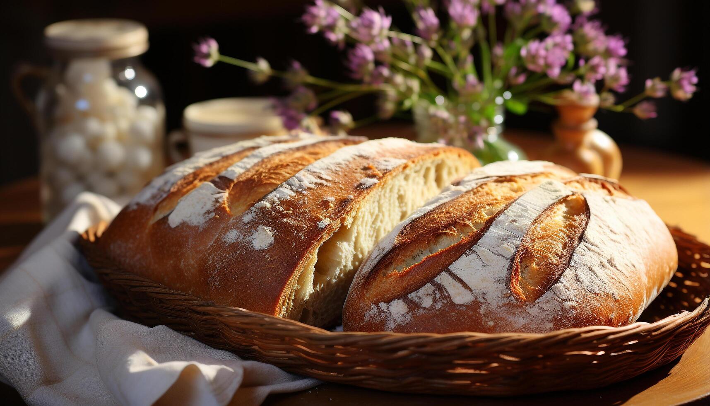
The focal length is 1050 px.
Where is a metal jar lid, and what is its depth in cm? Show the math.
Position in the image: (97, 38)
Opposite edges: (44, 39), (147, 37)
Apparent span = √((147 - 44)² + (39 - 37)²) = 103 px
Real span ≈ 8.3 cm
Distance from the camera = focal length × real span / apparent span = 1050 × 8.3 / 103 = 84.6 cm
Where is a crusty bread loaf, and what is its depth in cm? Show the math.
Position in the image: (276, 220)
Opposite edges: (111, 257), (475, 165)
Apparent span = √((475 - 111)² + (257 - 165)²) = 375 px
Real span ≈ 23.9 cm
Distance from the camera = focal length × real span / apparent span = 1050 × 23.9 / 375 = 66.9 cm
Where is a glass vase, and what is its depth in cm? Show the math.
Position in the image: (466, 129)
Opposite edges: (412, 111), (523, 152)
Apparent span = √((523 - 412)² + (152 - 111)²) = 118 px
Real span ≈ 9.0 cm
Distance from the camera = focal length × real span / apparent span = 1050 × 9.0 / 118 = 80.1 cm
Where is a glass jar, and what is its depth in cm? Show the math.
Position in the image: (97, 113)
Opposite edges: (93, 191), (103, 19)
Apparent span = √((103 - 93)² + (191 - 19)²) = 172 px
Real span ≈ 14.0 cm
Distance from the camera = focal length × real span / apparent span = 1050 × 14.0 / 172 = 85.5 cm
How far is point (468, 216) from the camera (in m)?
0.637
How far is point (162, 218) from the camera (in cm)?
69.6
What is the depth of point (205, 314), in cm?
61.6
